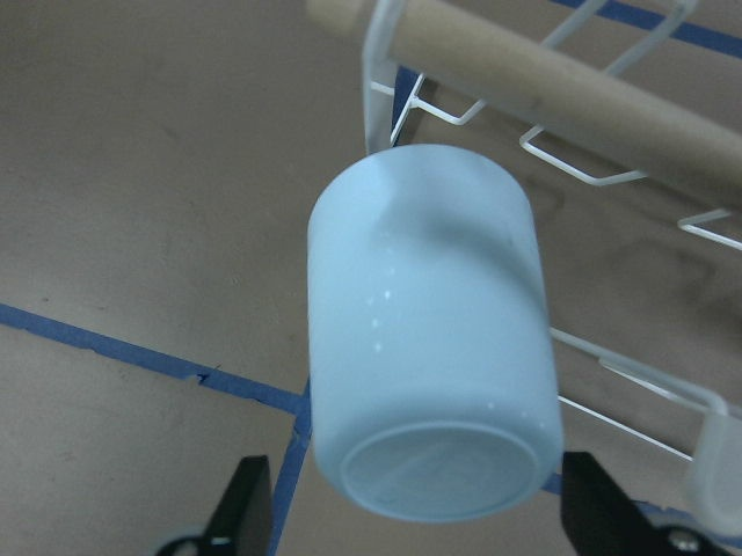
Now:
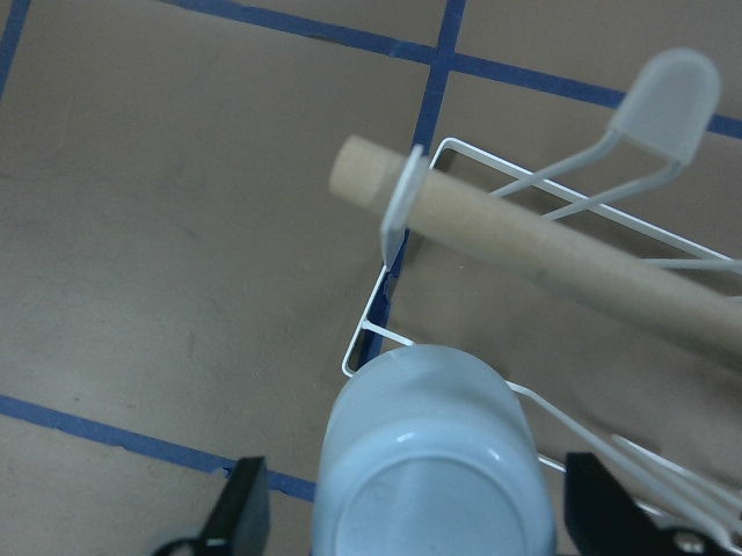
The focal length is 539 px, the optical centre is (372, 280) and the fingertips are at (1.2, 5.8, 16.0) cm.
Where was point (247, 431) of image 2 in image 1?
[222, 338]
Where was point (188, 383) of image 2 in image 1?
[162, 287]
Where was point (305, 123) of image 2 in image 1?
[293, 19]
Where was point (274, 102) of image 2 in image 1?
out of view
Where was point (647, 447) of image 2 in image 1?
[634, 359]
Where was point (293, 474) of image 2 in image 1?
[269, 383]
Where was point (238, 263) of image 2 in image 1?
[218, 165]
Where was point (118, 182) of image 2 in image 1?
[94, 74]
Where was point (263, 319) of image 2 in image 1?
[243, 224]
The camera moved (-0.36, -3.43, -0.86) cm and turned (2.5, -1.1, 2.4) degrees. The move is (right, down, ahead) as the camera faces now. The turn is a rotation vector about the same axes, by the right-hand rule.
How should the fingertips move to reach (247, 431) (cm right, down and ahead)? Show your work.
In image 1: (222, 338)
Lens distortion: small
Without the rotation = (222, 338) rotated by (-2.5, 1.1, -2.4) degrees = (235, 368)
Parallax in y = 368 - 431 = -63 px
Pixels from centre = 368 - 280 = 88 px
Depth = (focal length * move down - pixels from centre * move ahead) / parallax = (539 * (-3.43) - 88 * (-0.86)) / (-63) = (-1848.77 - (-75.68)) / (-63) = -1773.09 / (-63) = 28.1 cm
Right of the camera = (x - centre x) * depth / focal length = (247 - 372) * 28.1 / 539 = -6.5 cm
Down from the camera = (y - centre y) * depth / focal length = (431 - 280) * 28.1 / 539 = 7.9 cm
From the fingertips = (right, down, depth) - fingertips = (-6.5, 7.9, 28.1) - (1.2, 5.8, 16.0) = (-7.7, 2.1, 12.1) cm
Between the fingers? no
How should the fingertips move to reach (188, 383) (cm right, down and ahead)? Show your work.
In image 1: (162, 287)
Lens distortion: small
Without the rotation = (162, 287) rotated by (-2.5, 1.1, -2.4) degrees = (174, 319)
Parallax in y = 319 - 383 = -64 px
Pixels from centre = 319 - 280 = 39 px
Depth = (focal length * move down - pixels from centre * move ahead) / parallax = (539 * (-3.43) - 39 * (-0.86)) / (-64) = (-1848.77 - (-33.54)) / (-64) = -1815.23 / (-64) = 28.4 cm
Right of the camera = (x - centre x) * depth / focal length = (188 - 372) * 28.4 / 539 = -9.7 cm
Down from the camera = (y - centre y) * depth / focal length = (383 - 280) * 28.4 / 539 = 5.4 cm
From the fingertips = (right, down, depth) - fingertips = (-9.7, 5.4, 28.4) - (1.2, 5.8, 16.0) = (-10.9, -0.4, 12.4) cm
Between the fingers? no
